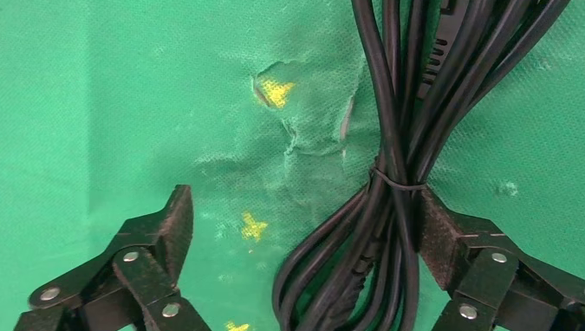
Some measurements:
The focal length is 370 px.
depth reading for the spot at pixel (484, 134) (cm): 14.4
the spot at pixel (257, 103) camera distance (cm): 14.8
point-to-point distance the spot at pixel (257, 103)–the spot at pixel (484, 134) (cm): 8.6
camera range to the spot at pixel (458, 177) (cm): 15.1
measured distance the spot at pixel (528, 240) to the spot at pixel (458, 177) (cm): 3.6
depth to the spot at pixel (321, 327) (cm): 15.7
